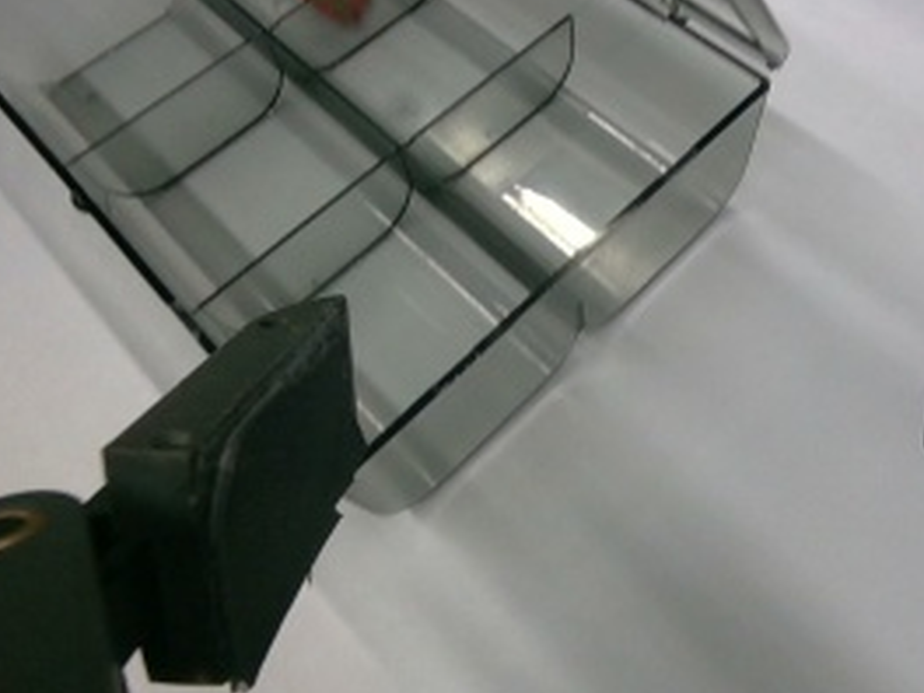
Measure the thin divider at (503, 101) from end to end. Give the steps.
Real span: about 5.6 cm
Edges: (413, 172), (571, 49)
Span in pixels = sqrt((571 - 413)^2 + (172 - 49)^2) = 200 px
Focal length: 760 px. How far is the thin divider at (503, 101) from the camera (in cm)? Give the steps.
Depth = focal length * real span / span in pixels = 760 * 5.6 / 200 = 21.3 cm
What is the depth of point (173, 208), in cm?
21.1
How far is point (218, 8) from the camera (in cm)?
23.5
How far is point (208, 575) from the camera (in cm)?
6.1
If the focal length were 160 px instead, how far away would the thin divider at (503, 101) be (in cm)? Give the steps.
Depth = focal length * real span / span in pixels = 160 * 5.6 / 200 = 4.5 cm
